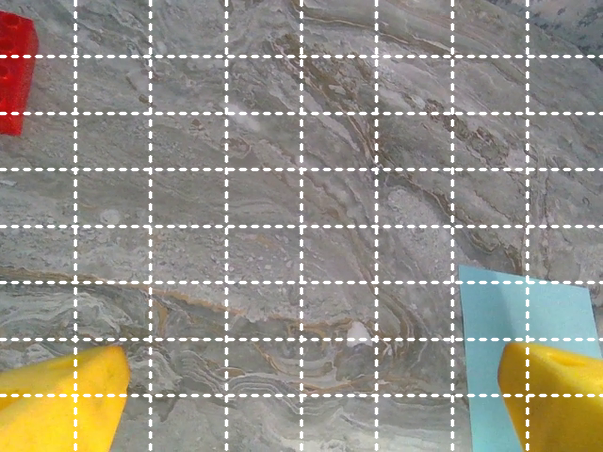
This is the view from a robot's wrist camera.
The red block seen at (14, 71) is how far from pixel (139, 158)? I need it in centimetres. approximately 7.4 cm
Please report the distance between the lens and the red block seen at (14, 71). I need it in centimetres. approximately 19.5 cm
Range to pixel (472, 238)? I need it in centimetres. approximately 34.3 cm
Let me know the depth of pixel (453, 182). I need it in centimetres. approximately 35.2 cm
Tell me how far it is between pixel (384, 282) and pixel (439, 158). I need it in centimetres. approximately 14.3 cm
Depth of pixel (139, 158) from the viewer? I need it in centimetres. approximately 23.0 cm
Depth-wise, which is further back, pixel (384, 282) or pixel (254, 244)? pixel (384, 282)
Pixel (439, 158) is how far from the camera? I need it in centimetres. approximately 35.3 cm
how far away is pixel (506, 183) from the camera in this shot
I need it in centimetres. approximately 38.9 cm
